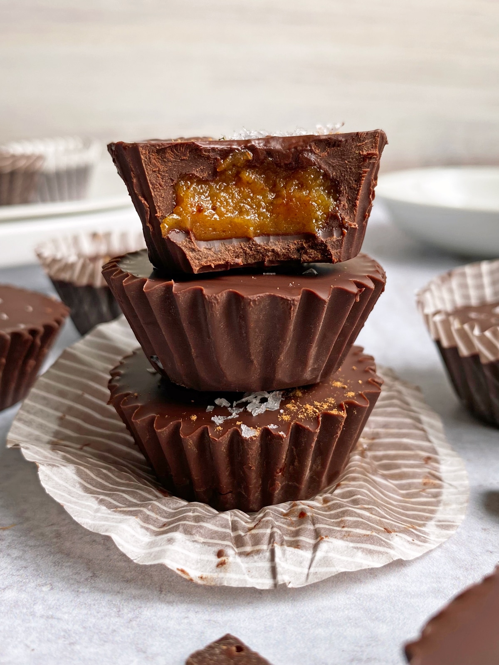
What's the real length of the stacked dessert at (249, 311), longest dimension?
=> 8.4 cm
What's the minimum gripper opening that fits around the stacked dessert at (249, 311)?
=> 5.6 cm
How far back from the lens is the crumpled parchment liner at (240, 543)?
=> 20.6 cm
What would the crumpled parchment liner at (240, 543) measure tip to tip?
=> 10.9 cm
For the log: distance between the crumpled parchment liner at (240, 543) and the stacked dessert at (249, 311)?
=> 5.1 cm
